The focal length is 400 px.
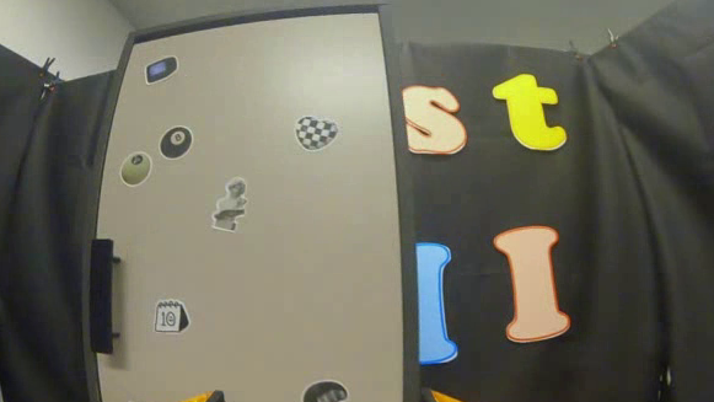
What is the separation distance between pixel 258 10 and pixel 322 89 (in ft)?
0.64

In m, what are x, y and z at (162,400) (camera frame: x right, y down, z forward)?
(-0.212, 0.246, 0.342)

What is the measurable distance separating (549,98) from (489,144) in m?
0.26

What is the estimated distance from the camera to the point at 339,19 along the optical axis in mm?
464

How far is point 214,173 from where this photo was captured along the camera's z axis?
409 millimetres

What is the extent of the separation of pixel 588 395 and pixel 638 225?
19.34 inches

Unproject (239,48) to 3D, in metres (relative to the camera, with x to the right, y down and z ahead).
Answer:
(-0.147, -0.227, 0.458)

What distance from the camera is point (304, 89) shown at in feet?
1.42

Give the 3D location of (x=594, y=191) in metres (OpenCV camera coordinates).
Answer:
(0.605, -0.041, 0.874)

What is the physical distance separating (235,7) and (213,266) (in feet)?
7.69

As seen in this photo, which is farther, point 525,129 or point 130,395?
point 525,129

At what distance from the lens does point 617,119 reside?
879 millimetres

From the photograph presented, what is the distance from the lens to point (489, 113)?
3.287 ft

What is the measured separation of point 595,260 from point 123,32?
2.85m

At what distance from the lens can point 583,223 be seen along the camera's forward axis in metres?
0.87

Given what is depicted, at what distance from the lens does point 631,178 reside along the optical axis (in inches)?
32.47

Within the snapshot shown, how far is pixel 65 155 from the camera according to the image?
977 millimetres

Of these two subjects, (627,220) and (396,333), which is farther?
(627,220)

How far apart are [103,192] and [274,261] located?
9.61 inches

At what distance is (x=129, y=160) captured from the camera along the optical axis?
16.56 inches

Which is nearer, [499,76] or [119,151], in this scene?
[119,151]
